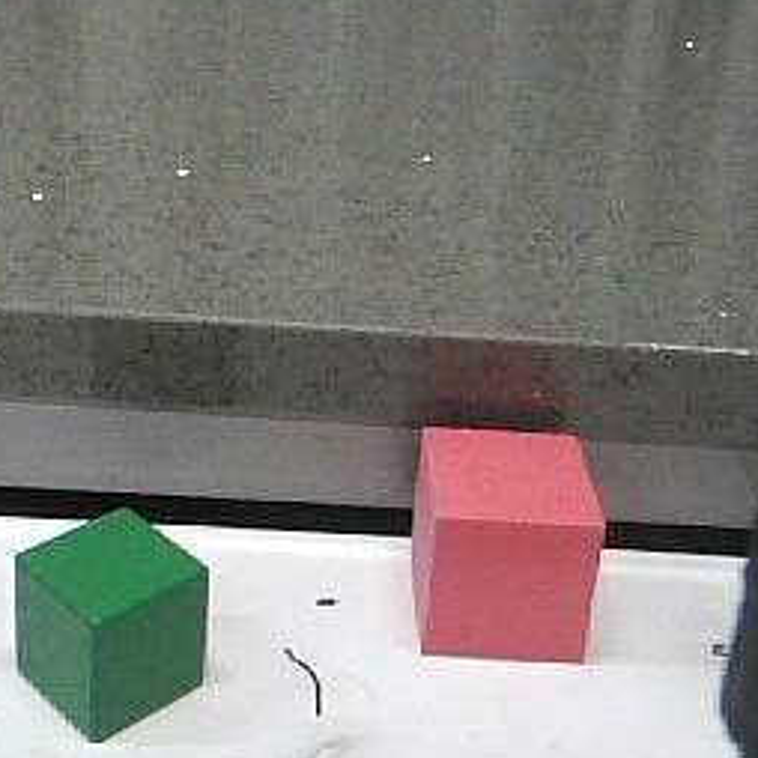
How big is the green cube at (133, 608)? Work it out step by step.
Physical size ≈ 7.4 cm
Endpoints: (19, 666), (206, 573)
Apparent size = √((206 - 19)² + (666 - 573)²) = 209 px
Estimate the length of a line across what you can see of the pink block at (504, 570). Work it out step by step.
Physical size ≈ 8.1 cm
Endpoints: (498, 657), (516, 434)
Apparent size = √((516 - 498)² + (657 - 434)²) = 224 px
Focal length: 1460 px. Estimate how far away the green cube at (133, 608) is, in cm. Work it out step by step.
Depth = focal length × physical size / apparent size = 1460 × 7.4 / 209 = 51.7 cm
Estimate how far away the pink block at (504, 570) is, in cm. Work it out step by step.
Depth = focal length × physical size / apparent size = 1460 × 8.1 / 224 = 52.8 cm
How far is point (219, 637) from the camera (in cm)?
53.6
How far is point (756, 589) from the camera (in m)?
0.10
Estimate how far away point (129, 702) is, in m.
0.49
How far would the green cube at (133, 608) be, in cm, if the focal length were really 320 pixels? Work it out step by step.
Depth = focal length × physical size / apparent size = 320 × 7.4 / 209 = 11.3 cm
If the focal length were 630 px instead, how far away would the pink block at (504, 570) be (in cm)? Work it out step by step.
Depth = focal length × physical size / apparent size = 630 × 8.1 / 224 = 22.8 cm
